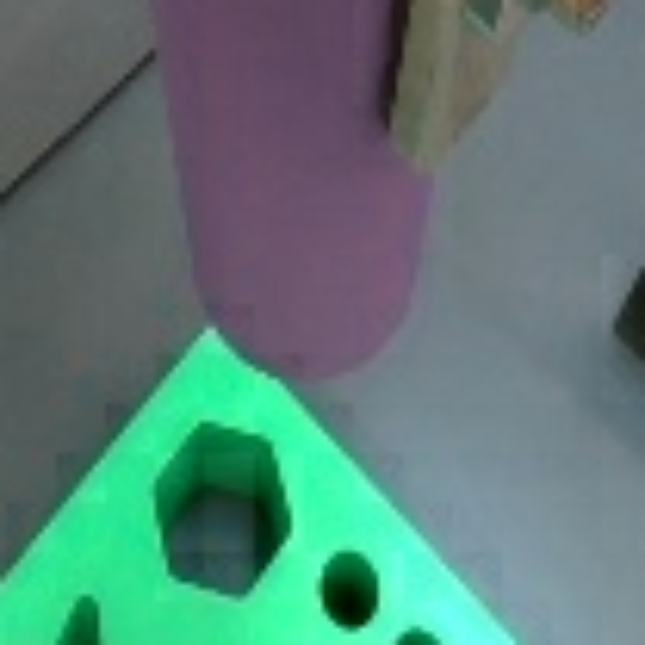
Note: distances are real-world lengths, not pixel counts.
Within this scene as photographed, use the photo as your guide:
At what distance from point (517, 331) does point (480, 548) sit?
8.2cm

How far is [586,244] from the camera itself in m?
0.486

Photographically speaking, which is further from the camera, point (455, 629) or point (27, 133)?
point (27, 133)

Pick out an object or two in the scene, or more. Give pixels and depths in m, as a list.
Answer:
- tall matte purple cylinder (288, 15): 0.118 m

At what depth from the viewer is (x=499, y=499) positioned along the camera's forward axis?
17.09 inches

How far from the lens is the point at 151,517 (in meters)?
0.366

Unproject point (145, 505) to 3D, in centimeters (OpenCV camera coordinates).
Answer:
(-6.7, 5.1, 36.7)

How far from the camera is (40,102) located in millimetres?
468

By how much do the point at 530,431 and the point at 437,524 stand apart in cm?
5.5

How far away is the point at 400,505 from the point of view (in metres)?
0.429

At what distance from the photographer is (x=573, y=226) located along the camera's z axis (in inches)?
19.27

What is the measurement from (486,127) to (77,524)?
26.4cm

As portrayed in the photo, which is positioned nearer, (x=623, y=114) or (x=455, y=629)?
(x=455, y=629)

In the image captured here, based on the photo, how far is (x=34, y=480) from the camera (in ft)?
1.371

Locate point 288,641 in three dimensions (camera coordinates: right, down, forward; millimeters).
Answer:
(-13, 83, 355)

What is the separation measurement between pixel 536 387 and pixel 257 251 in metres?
0.315

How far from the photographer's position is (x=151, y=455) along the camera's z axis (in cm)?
37.5
